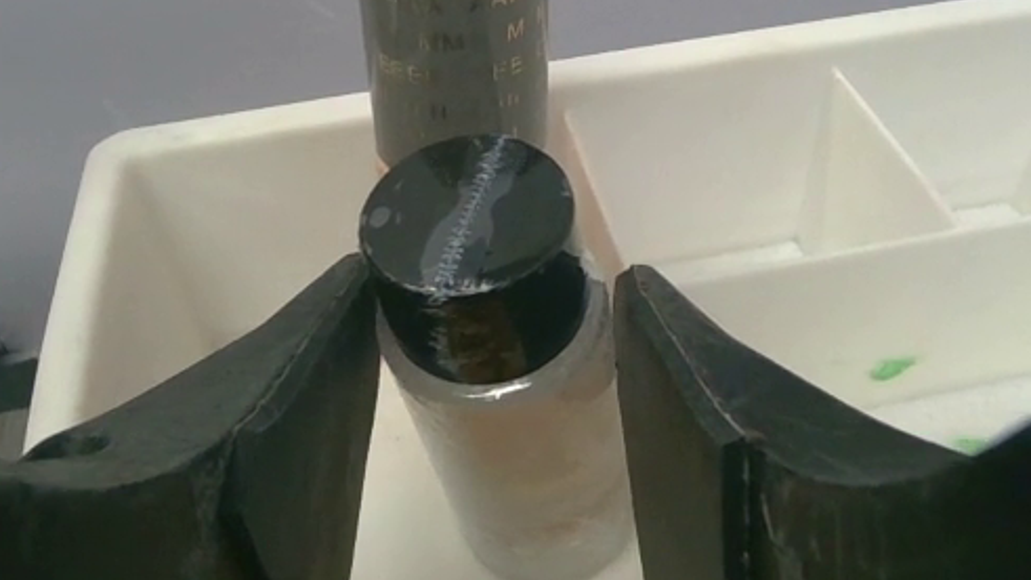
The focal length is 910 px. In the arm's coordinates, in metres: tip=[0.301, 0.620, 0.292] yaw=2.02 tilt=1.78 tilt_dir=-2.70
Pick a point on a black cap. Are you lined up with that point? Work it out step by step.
Black cap: pixel (465, 236)
Where the gripper would land if lowered vertically: (493, 283)
Gap right in the picture: about -0.003 m
Gap up in the picture: about -0.017 m, after correcting for the viewing angle (in raw pixels, the point is above the landing spot)
Picture right, in the arm's axes = (cos(yaw), sin(yaw)) = (cos(2.02), sin(2.02)) = (-0.434, 0.901)
Picture up, in the arm's axes = (-sin(yaw), cos(yaw)) = (-0.901, -0.434)
Move = gap right * picture right + gap up * picture up = -0.003 * (-0.434, 0.901) + (-0.017) * (-0.901, -0.434) = (0.017, 0.005) m
New position = tip + move = (0.301, 0.620) + (0.017, 0.005) = (0.318, 0.625) m
Length of the move = sqrt(0.017^2 + 0.005^2) = 0.018 m
Lined up (within 0.02 m)? 0.018 < 0.02, so yes
